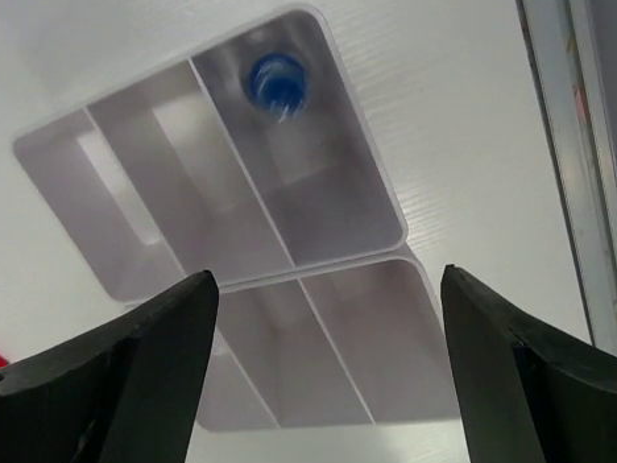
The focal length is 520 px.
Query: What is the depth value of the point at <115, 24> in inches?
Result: around 11.3 inches
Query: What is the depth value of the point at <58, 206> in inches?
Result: around 10.2 inches
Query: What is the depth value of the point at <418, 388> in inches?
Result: around 10.0 inches
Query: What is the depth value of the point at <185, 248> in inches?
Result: around 10.0 inches
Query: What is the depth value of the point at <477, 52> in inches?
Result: around 12.1 inches
